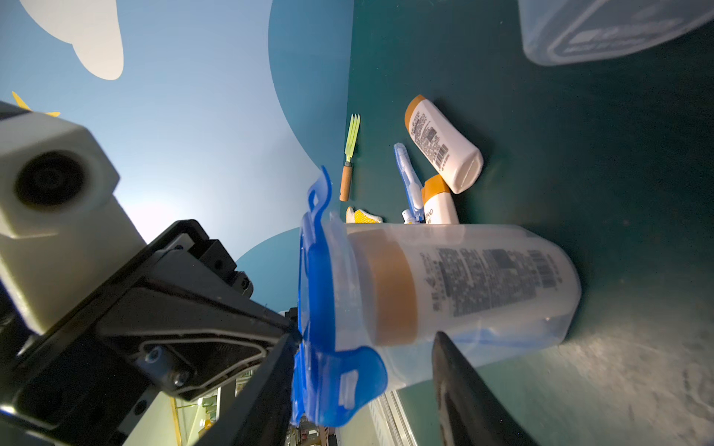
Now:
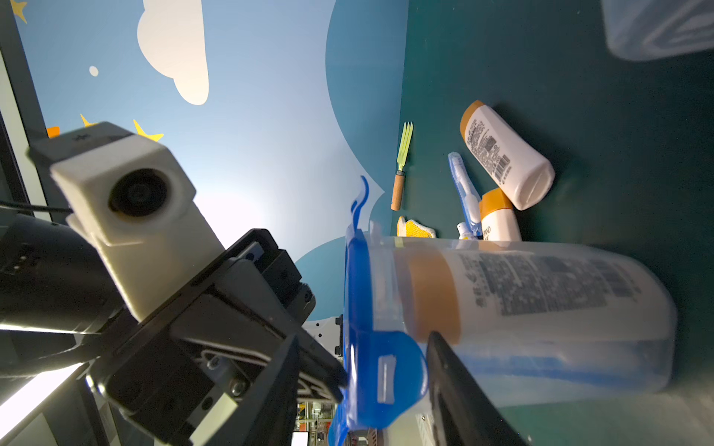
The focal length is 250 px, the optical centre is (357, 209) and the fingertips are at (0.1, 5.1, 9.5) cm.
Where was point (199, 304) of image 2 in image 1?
[129, 299]
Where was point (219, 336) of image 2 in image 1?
[161, 323]
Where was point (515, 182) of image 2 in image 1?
[452, 169]
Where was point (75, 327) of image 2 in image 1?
out of view
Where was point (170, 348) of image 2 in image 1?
[96, 349]
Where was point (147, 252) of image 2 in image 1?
[59, 247]
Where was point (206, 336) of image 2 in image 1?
[145, 326]
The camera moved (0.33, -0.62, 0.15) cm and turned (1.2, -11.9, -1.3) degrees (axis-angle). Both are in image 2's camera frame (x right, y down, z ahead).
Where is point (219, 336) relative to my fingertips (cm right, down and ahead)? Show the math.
Same point in image 1: (161, 323)
Lens distortion: small, but non-square pixels can throw off triangulation
Depth by eye ~ 11.0 cm
Right of the camera ~ -6.1 cm
Down from the camera ~ 5.2 cm
Offset = (right, down, depth) - fingertips = (-6.1, 5.2, 11.0) - (0.1, 5.1, 9.5) = (-6.2, 0.1, 1.5) cm
Would the fingertips close on that exact spot? no
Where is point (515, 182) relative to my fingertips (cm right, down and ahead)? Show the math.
Same point in image 1: (452, 169)
Lens distortion: small, but non-square pixels can throw off triangulation
Depth by eye ~ 18.0 cm
Right of the camera ~ 11.3 cm
Down from the camera ~ -1.7 cm
Offset = (right, down, depth) - fingertips = (11.3, -1.7, 18.0) - (0.1, 5.1, 9.5) = (11.2, -6.8, 8.5) cm
Would the fingertips close on that exact spot? no
